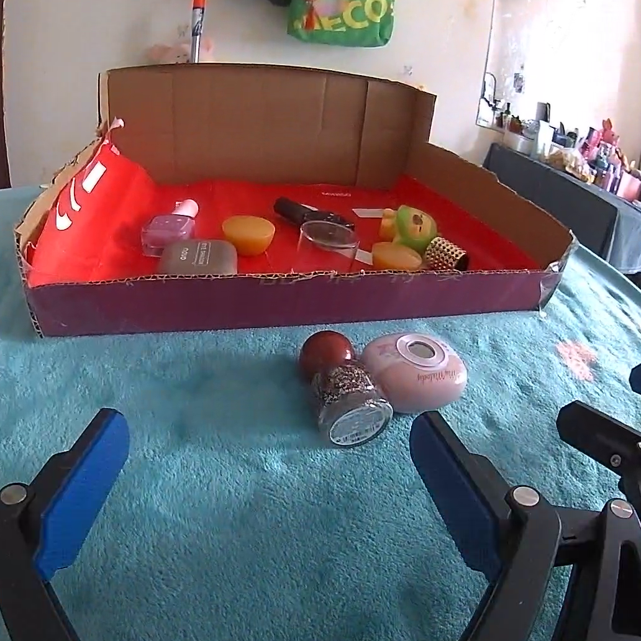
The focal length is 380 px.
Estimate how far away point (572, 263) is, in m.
0.356
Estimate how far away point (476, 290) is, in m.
0.216
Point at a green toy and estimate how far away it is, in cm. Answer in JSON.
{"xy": [410, 224], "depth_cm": 28.0}
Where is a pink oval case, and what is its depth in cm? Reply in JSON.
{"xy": [417, 373], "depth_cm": 15.8}
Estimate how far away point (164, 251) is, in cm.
23.3
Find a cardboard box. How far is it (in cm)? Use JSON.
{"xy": [283, 305], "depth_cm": 19.8}
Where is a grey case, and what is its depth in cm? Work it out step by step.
Location: (199, 258)
Opposite edges: (161, 257), (236, 257)
Apparent size = 236 - 161 = 75 px
Physical size ≈ 4.7 cm
Distance = focal length * physical size / apparent size = 380 * 4.7 / 75 = 23.8 cm
